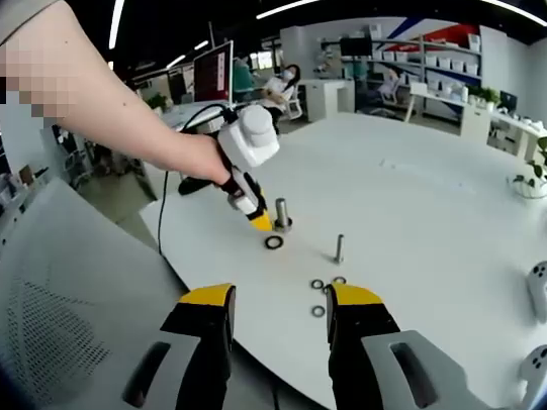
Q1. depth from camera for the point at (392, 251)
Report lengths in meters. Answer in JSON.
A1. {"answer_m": 0.32}

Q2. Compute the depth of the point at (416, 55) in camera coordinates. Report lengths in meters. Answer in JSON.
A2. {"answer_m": 3.06}

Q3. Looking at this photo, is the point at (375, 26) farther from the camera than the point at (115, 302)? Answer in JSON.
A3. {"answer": true}

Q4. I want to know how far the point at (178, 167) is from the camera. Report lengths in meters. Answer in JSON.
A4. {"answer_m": 0.24}

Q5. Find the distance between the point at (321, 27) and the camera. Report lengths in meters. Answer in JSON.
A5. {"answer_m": 4.03}

